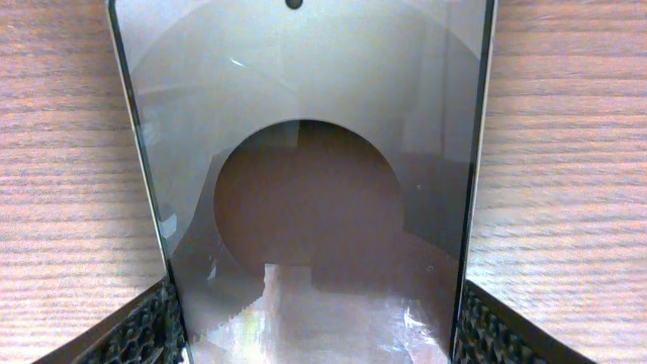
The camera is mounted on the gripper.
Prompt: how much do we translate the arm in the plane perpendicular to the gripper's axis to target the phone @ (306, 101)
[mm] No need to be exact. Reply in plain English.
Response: 4 millimetres left and 55 millimetres up, then it's aligned.

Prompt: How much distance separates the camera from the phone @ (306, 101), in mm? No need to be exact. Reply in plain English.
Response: Approximately 79 millimetres.

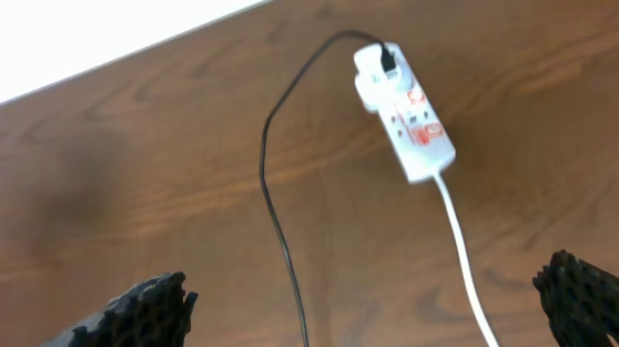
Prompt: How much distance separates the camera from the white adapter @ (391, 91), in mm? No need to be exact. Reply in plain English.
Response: Approximately 443 millimetres.

